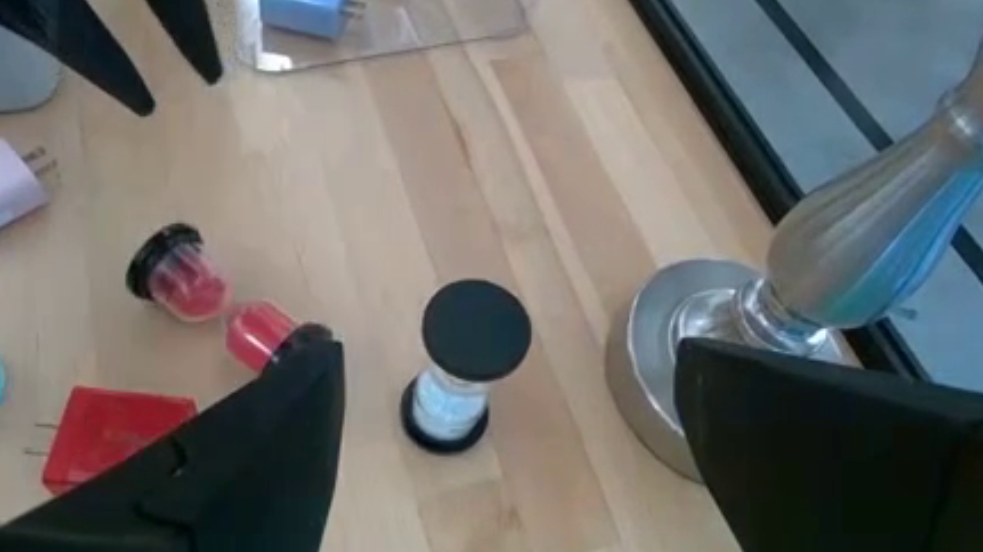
| the red timer at [210, 288]_width | 5.0 centimeters |
| nearer of the blue block and the red timer at [210, 288] | the red timer |
| distance between the blue block at [306, 3] and the black-capped timer at [466, 366] | 32.3 centimeters |
| the black-capped timer at [466, 366] depth | 30.3 centimeters |
